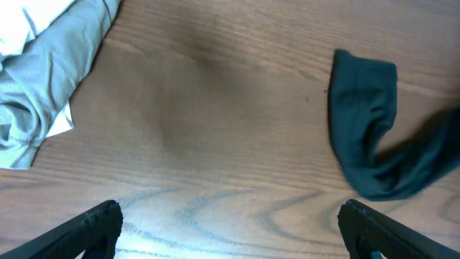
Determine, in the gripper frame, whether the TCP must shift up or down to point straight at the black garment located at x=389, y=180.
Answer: It's down in the gripper's frame.
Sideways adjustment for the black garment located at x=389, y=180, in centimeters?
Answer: Close to 25.6 cm to the right.
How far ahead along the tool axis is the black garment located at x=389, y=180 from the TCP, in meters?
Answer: Roughly 0.232 m ahead of the tips.
